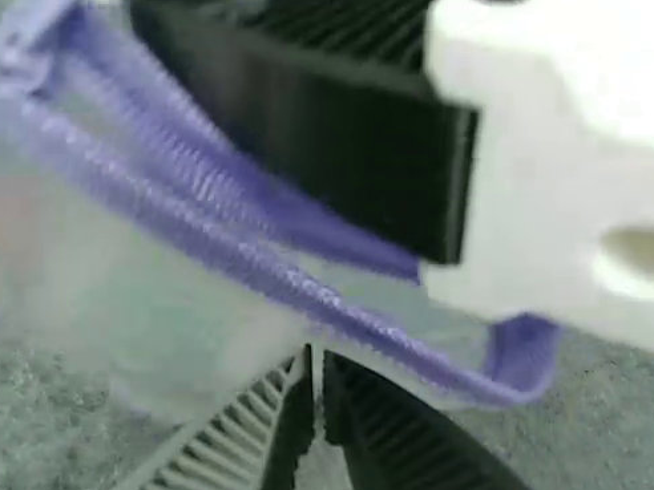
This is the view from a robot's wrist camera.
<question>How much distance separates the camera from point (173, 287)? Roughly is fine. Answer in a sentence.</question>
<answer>Relative to the camera, point (173, 287) sits at a depth of 282 mm.</answer>
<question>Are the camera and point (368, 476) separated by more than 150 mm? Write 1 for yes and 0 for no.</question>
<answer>0</answer>
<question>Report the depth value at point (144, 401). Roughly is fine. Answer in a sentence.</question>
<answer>The estimated depth of point (144, 401) from the camera is 262 mm.</answer>
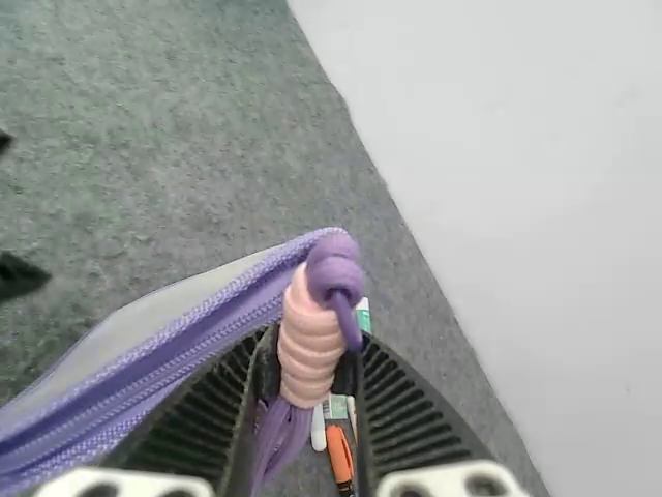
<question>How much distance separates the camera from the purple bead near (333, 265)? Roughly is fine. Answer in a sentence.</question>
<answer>Relative to the camera, the purple bead near (333, 265) sits at a depth of 109 mm.</answer>
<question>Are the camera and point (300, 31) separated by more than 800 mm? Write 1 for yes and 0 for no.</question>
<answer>0</answer>
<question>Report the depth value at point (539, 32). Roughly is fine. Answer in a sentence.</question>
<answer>The estimated depth of point (539, 32) from the camera is 385 mm.</answer>
